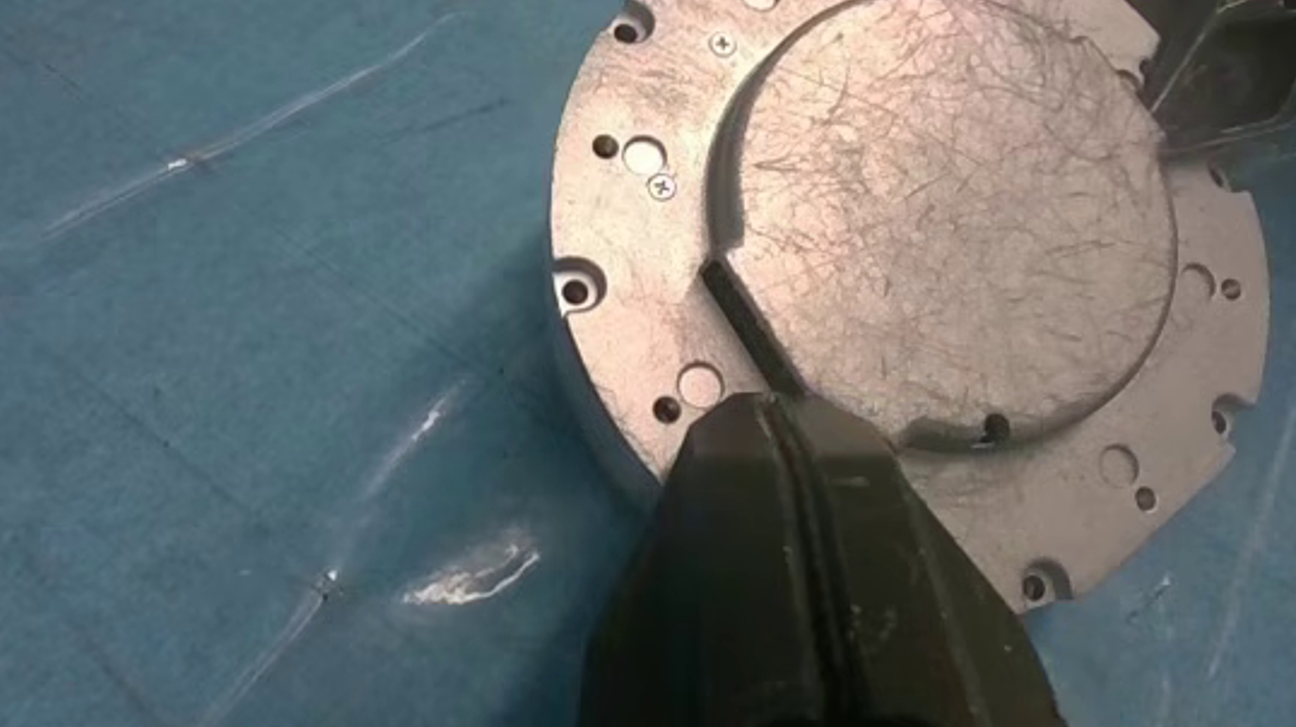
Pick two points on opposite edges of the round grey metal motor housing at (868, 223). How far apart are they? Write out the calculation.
Real size: about 9.3 cm
Edge pixels: (561, 130), (1264, 343)
Apparent size = sqrt((1264 - 561)^2 + (343 - 130)^2) = 735 px
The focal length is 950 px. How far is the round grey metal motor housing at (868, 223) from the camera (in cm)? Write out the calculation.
Depth = focal length * real size / apparent size = 950 * 9.3 / 735 = 12.0 cm
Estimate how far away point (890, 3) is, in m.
0.12
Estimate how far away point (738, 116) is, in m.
0.11
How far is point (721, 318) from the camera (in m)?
0.11
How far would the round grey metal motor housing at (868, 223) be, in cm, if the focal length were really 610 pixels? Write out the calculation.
Depth = focal length * real size / apparent size = 610 * 9.3 / 735 = 7.7 cm
